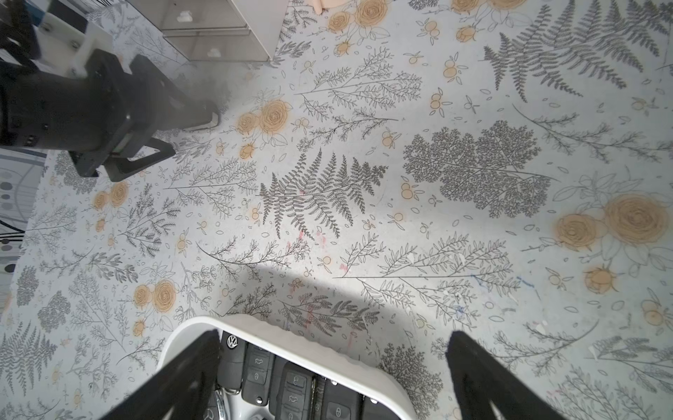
left or right from the fingertips to the boxed fob at pixel <233, 364> = Left
the boxed fob at pixel <233, 364> up/down from approach axis (gripper frame) = Down 161 mm
forward gap from the jaw tips along the gripper's axis to the boxed fob at pixel <233, 364> = 93 mm
